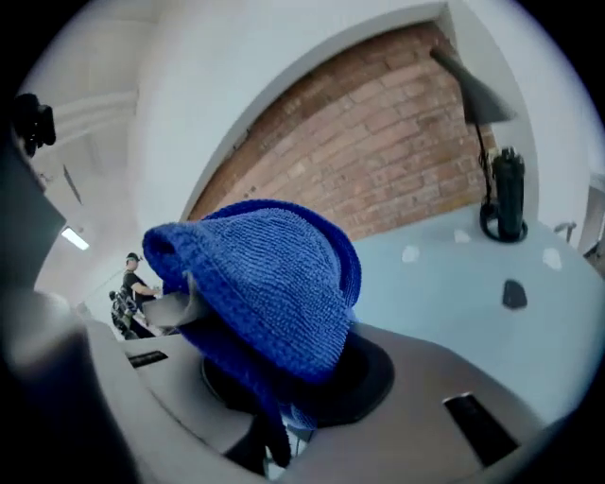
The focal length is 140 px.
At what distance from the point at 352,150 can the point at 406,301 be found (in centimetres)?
49.8

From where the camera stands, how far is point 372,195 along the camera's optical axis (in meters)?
0.497

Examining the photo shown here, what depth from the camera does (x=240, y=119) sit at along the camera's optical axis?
42.1cm

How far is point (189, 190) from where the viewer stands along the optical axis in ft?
2.413

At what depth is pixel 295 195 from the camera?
0.629 meters

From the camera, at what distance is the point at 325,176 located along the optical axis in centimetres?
53.3

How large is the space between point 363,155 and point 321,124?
0.191 m

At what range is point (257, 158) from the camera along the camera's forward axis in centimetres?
60.2

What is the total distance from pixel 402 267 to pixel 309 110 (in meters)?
0.618

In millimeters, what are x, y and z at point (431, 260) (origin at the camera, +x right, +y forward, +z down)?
(341, 300, 50)

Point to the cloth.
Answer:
[266,285]

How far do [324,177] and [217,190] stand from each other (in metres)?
0.697

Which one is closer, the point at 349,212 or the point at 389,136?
the point at 389,136

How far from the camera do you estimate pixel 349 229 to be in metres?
0.606

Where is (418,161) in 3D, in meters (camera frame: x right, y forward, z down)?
(0.396, 0.370, -0.275)

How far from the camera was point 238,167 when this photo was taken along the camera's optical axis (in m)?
0.667

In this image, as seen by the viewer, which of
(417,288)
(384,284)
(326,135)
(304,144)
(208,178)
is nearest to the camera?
(417,288)

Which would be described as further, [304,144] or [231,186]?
[231,186]
